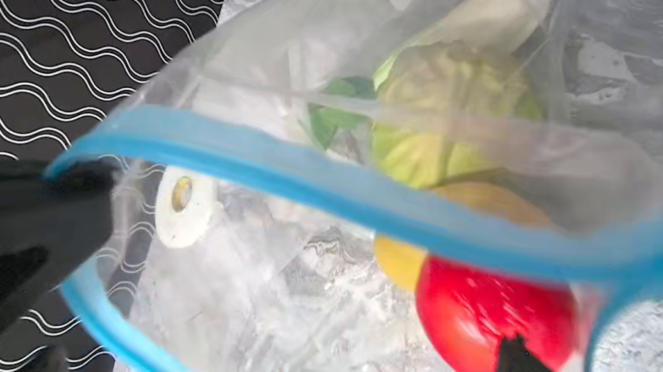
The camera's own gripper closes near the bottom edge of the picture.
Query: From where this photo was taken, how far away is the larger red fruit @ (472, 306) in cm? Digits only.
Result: 16.7
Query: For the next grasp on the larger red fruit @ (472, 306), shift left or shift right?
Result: right
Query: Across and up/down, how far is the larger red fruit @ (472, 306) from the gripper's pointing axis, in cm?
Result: right by 7.6, then down by 4.8
